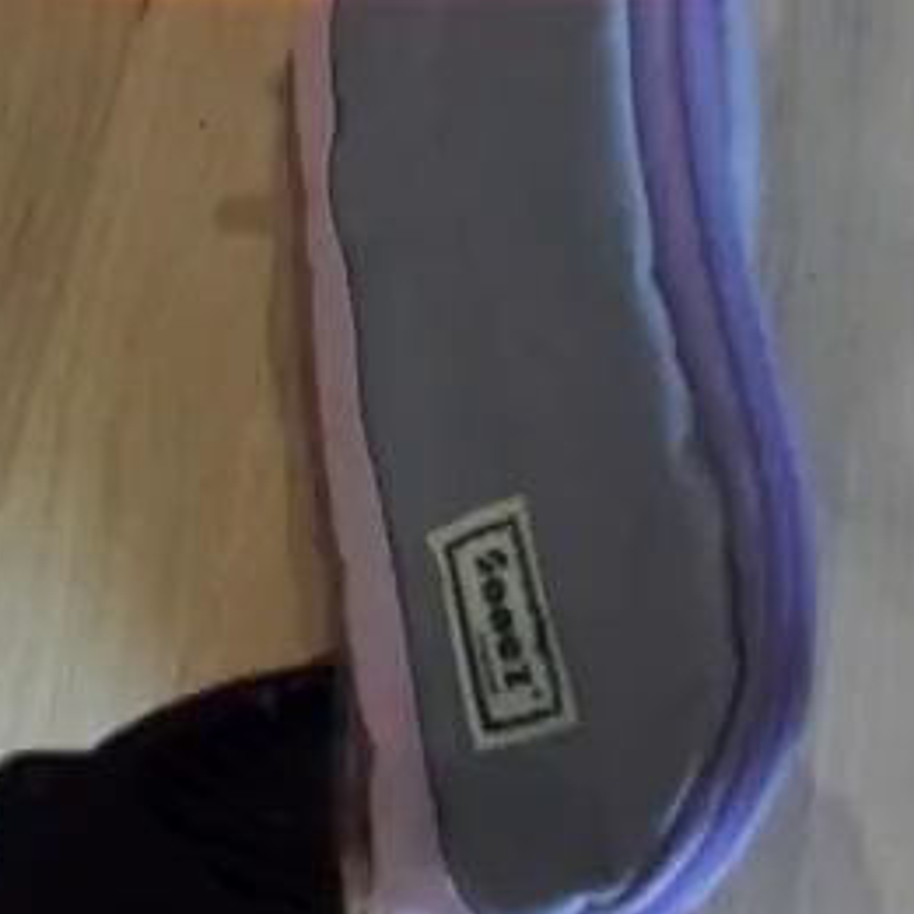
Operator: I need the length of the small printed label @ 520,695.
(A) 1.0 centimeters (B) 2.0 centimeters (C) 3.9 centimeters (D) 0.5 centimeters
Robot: (C)
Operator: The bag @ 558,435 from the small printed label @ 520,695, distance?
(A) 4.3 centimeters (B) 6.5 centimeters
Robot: (A)
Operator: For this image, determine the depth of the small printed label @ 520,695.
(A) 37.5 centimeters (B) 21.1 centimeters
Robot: (B)
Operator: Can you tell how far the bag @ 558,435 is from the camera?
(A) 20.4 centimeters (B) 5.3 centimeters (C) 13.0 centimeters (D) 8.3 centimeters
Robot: (A)
